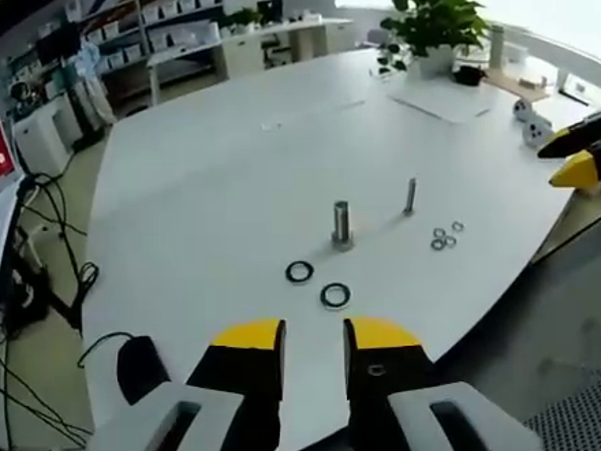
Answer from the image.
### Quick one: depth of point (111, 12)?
3.414 metres, roughly.

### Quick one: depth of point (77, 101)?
3.011 metres, roughly.

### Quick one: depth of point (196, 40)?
2.735 metres, roughly.

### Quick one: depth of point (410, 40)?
0.806 metres, roughly.

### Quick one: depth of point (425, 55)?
0.753 metres, roughly.

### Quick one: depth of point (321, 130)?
0.625 metres, roughly.

